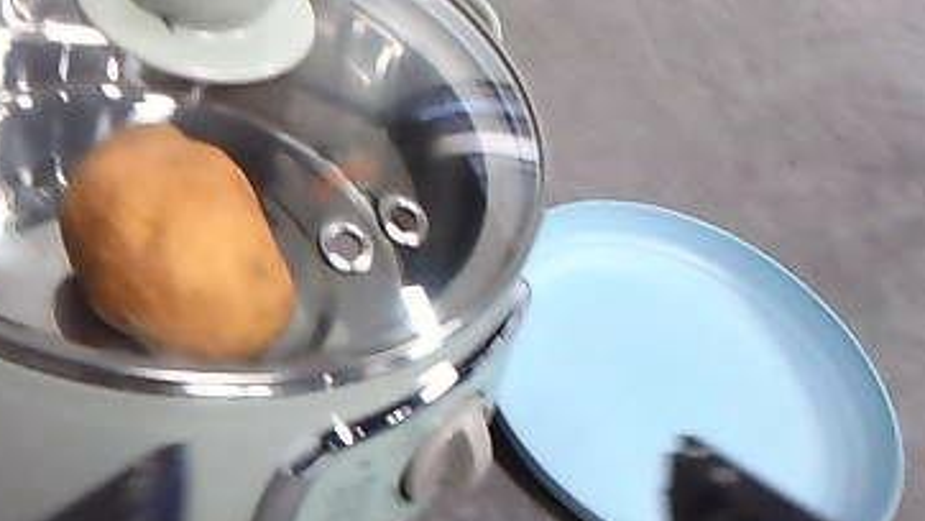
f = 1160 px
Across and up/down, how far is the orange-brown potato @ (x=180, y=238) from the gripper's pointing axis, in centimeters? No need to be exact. Shift 8 cm left and 6 cm down.
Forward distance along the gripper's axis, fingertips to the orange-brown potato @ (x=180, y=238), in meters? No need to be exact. 0.23 m forward.
